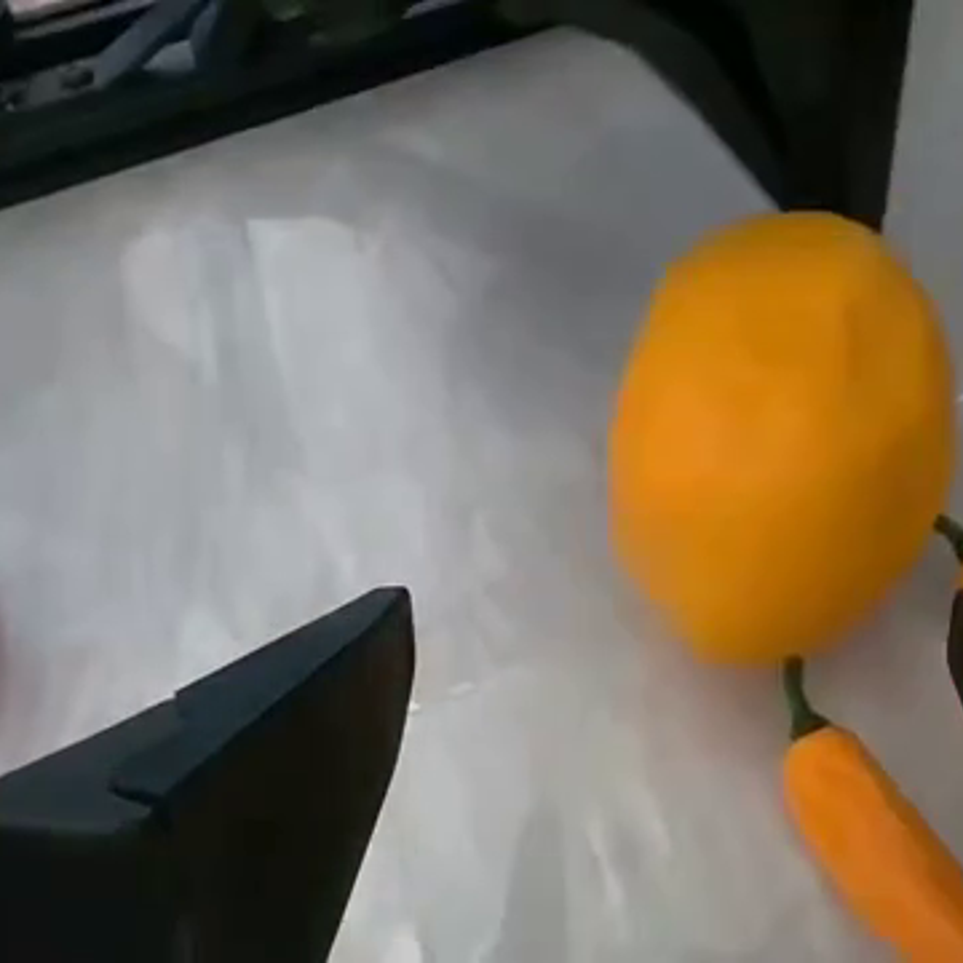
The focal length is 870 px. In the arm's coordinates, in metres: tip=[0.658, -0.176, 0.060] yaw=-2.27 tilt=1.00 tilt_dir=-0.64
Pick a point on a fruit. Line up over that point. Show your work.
Fruit: pixel (782, 442)
Going straight down, the gripper lands at: (702, 756)
Gap right in the picture ≈ 0.013 m
Gap up in the picture ≈ 0.024 m
Picture right, in the arm's axes = (cos(yaw), sin(yaw)) = (cos(-2.27), sin(-2.27)) = (-0.644, -0.765)
Picture up, in the arm's axes = (-sin(yaw), cos(yaw)) = (0.765, -0.644)
Move = gap right · picture right + gap up · picture up = 0.013 · (-0.644, -0.765) + 0.024 · (0.765, -0.644) = (0.010, -0.025) m
New position = tip + move = (0.658, -0.176) + (0.010, -0.025) = (0.668, -0.201) m
Distance to move = √(0.010² + (-0.025)²) = 0.027 m
Lined up to begin with (within 0.02 m)? 0.027 ≥ 0.02, so no
